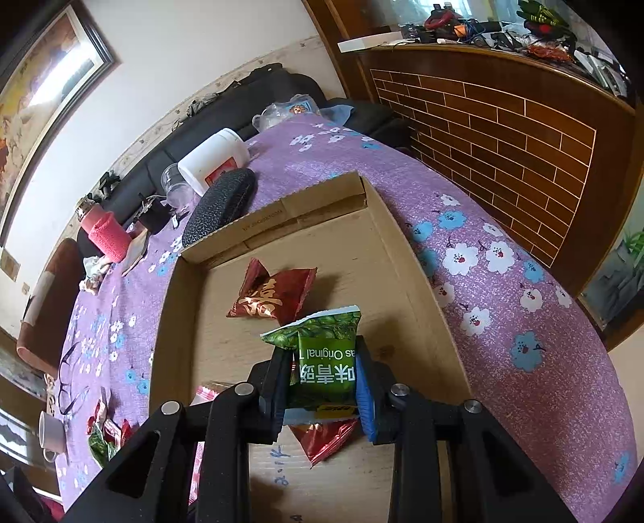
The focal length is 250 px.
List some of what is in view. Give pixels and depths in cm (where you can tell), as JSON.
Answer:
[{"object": "mug", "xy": [52, 435]}, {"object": "green pea snack packet", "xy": [326, 362], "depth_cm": 9.8}]

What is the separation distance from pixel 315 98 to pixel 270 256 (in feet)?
4.360

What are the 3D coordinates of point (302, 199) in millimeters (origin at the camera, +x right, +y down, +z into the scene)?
(-14, -70, 214)

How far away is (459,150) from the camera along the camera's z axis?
66.4cm

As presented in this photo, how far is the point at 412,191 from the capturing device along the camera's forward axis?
0.655ft

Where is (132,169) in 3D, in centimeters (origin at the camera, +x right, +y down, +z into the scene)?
(-118.3, -69.1, 112.7)

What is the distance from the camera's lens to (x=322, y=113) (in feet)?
3.270

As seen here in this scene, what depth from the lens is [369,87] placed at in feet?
3.191

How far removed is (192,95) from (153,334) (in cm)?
152.7

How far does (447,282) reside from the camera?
0.151 metres

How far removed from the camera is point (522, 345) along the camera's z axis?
0.341 ft

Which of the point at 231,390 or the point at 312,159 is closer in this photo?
the point at 231,390

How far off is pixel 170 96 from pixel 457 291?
170.4 cm

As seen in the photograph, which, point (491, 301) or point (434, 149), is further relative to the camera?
point (434, 149)

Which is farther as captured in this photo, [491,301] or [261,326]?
[261,326]

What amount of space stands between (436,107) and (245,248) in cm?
81.5

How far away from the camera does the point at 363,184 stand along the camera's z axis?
206 mm

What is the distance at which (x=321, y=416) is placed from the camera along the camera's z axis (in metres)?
0.096
